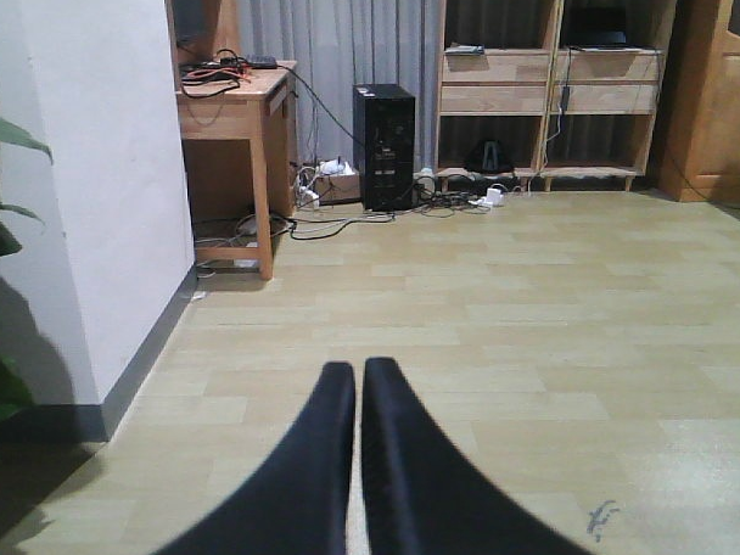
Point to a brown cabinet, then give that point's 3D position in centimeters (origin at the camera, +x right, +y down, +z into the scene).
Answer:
[713,94], at (172.9, -92.5, 306.1)

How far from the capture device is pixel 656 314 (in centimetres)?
214.0

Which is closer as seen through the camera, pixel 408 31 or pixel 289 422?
pixel 289 422

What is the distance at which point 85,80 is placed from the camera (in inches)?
46.15

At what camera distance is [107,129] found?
1288 millimetres

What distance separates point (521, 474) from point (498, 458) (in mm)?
67

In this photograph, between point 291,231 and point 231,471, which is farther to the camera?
point 291,231

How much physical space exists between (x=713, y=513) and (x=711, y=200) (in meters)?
2.450

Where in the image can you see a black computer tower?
[385,144]

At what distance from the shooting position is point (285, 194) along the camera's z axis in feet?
8.910

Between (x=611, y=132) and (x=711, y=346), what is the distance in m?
2.059

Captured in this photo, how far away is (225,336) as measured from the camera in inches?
69.58

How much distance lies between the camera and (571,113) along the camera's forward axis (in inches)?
128.04

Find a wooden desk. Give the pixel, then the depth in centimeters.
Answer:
[233, 100], 186.5 centimeters

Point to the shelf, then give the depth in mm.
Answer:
(549, 100), 3220 mm

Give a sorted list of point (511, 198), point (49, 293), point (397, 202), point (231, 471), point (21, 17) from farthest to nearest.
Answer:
point (511, 198) > point (397, 202) > point (231, 471) > point (49, 293) > point (21, 17)

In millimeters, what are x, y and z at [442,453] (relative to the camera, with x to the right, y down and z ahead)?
(10, 24, 84)

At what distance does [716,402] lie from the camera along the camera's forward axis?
168.9 centimetres

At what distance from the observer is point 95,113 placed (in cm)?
122.8

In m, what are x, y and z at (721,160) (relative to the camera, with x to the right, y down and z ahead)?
(1.845, -0.621, 3.217)

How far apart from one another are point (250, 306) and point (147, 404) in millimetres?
534
